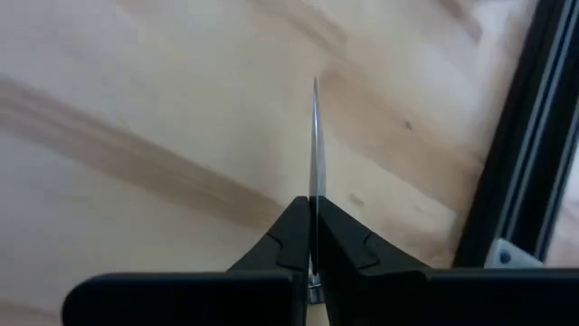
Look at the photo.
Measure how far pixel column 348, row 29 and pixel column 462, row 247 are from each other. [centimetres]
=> 16.9
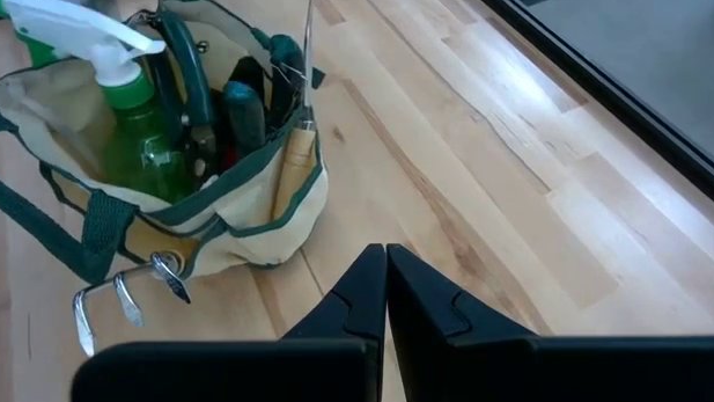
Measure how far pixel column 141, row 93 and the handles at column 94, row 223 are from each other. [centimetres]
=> 8.1
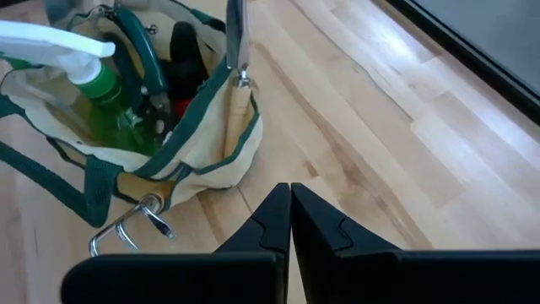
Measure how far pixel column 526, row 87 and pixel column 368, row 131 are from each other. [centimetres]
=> 21.5
